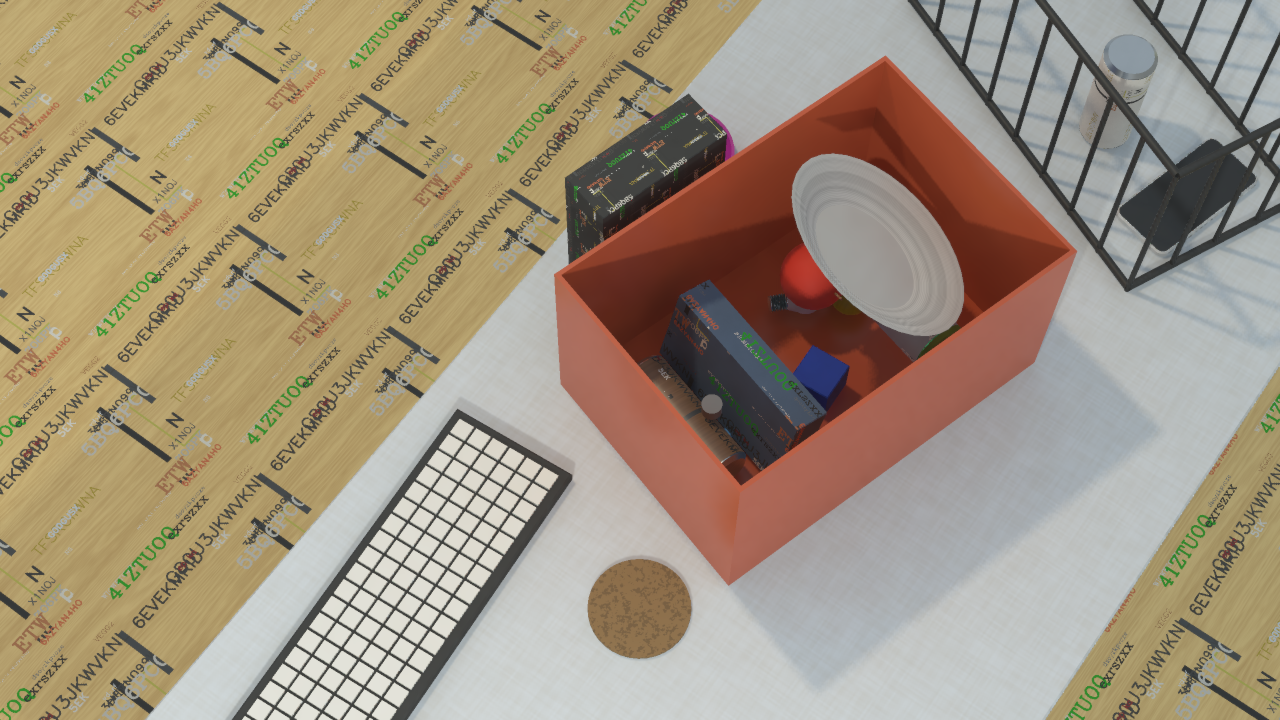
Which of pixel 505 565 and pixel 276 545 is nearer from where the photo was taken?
pixel 505 565

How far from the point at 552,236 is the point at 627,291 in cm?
86.8

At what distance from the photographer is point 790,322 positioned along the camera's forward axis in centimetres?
210.6

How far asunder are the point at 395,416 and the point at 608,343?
924mm

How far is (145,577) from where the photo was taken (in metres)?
2.639

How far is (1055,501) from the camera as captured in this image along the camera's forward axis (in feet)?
6.651

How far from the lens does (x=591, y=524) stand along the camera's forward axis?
6.605ft

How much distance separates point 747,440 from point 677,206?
0.242m

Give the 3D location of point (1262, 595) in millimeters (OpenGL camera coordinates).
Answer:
(762, -288, -2640)

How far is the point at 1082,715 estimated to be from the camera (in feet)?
8.432

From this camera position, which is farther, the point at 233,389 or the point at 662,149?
the point at 233,389

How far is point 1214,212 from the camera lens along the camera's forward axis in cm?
216.0

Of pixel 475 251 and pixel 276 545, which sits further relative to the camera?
pixel 475 251

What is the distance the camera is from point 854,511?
2.021 metres

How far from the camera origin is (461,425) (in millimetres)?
2039

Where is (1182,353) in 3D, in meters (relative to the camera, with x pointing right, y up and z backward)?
(0.528, 0.006, -2.098)

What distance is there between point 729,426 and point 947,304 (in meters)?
0.241
